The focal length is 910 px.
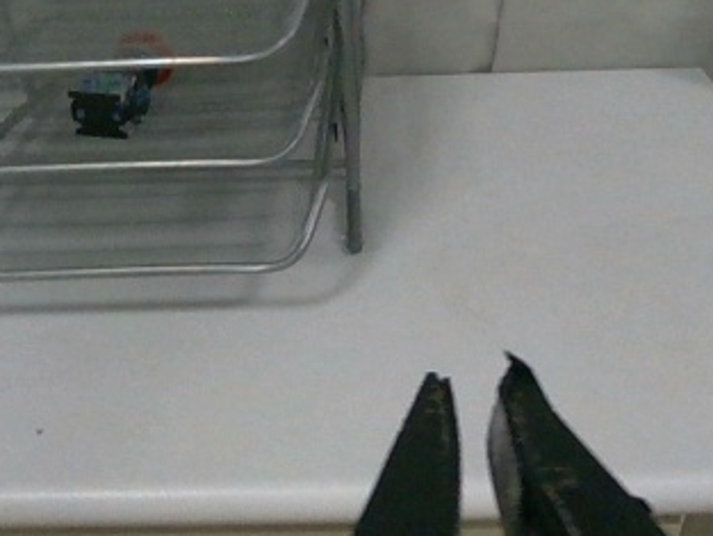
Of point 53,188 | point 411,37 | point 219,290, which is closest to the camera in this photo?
point 219,290

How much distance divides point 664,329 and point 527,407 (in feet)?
1.501

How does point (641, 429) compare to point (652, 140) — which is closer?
point (641, 429)

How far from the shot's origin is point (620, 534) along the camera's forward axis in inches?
2.92

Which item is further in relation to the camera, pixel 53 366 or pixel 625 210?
pixel 625 210

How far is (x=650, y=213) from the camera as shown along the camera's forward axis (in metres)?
0.614

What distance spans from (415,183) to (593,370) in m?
0.210

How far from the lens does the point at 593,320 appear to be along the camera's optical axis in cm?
52.8

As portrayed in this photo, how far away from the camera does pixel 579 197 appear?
634 millimetres

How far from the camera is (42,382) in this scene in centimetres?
49.5

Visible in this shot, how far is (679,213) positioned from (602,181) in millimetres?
61

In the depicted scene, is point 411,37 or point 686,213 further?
point 411,37

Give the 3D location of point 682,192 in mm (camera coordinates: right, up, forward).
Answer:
(230, 53, 635)

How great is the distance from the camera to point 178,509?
0.430 metres

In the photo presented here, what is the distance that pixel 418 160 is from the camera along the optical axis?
2.204 feet

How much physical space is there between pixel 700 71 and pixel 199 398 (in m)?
0.549

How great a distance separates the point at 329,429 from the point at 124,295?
0.168 meters

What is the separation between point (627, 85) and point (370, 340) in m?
0.396

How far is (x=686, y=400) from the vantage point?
475mm

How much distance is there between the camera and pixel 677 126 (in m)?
0.713

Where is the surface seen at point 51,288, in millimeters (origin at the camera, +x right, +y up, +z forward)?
(-187, -12, 560)

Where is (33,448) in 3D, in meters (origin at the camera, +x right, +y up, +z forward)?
(-0.160, -0.088, 0.458)

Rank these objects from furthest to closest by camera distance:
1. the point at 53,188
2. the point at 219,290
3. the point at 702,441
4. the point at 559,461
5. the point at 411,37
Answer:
the point at 411,37
the point at 53,188
the point at 219,290
the point at 702,441
the point at 559,461
